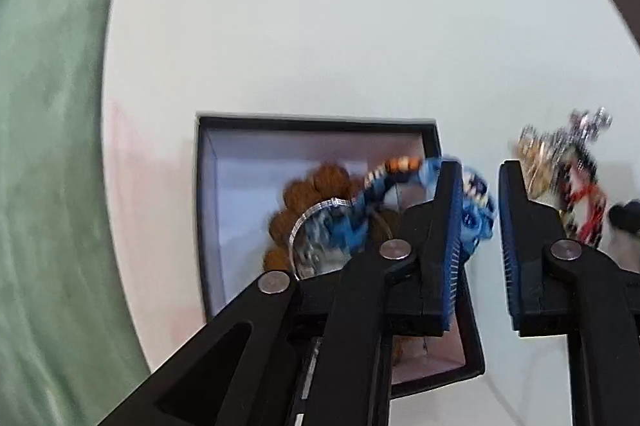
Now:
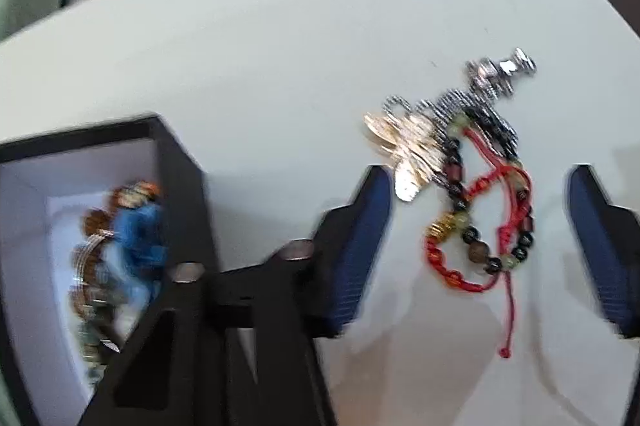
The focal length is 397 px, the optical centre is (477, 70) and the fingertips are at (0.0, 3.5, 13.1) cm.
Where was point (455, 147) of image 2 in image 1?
[566, 170]
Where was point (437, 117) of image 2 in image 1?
[555, 147]
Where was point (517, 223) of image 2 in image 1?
[593, 225]
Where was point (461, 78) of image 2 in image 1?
[567, 122]
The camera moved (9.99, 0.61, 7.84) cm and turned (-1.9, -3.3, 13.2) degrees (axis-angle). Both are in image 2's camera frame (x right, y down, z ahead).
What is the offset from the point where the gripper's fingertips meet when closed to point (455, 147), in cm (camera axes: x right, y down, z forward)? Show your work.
Match in image 1: (566, 170)
Lens distortion: small
Without the rotation = (566, 170) rotated by (1.9, 3.3, -13.2) degrees = (609, 132)
Shift in x = 609 - 455 = 154 px
Pixels from centre = 609 - 477 = 132 px
Depth = (focal length * move right - pixels from centre * move ahead) / shift = (397 * 9.99 - 132 * 7.84) / 154 = (3966.03 - 1034.88) / 154 = 2931.15 / 154 = 19.0 cm
Right of the camera = (x - centre x) * depth / focal length = (455 - 477) * 19.0 / 397 = -1.1 cm
Down from the camera = (y - centre y) * depth / focal length = (147 - 70) * 19.0 / 397 = 3.7 cm
From the fingertips = (right, down, depth) - fingertips = (-1.1, 3.7, 19.0) - (0.0, 3.5, 13.1) = (-1.1, 0.2, 5.9) cm
Would the fingertips close on that exact spot? no
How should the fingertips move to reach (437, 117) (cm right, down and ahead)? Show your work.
Match in image 1: (555, 147)
Lens distortion: small
Without the rotation = (555, 147) rotated by (1.9, 3.3, -13.2) degrees = (593, 112)
Shift in x = 593 - 437 = 156 px
Pixels from centre = 593 - 477 = 116 px
Depth = (focal length * move right - pixels from centre * move ahead) / shift = (397 * 9.99 - 116 * 7.84) / 156 = (3966.03 - 909.44) / 156 = 3056.59 / 156 = 19.6 cm
Right of the camera = (x - centre x) * depth / focal length = (437 - 477) * 19.6 / 397 = -2.0 cm
Down from the camera = (y - centre y) * depth / focal length = (117 - 70) * 19.6 / 397 = 2.3 cm
From the fingertips = (right, down, depth) - fingertips = (-2.0, 2.3, 19.6) - (0.0, 3.5, 13.1) = (-2.0, -1.2, 6.5) cm
Would the fingertips close on that exact spot? no
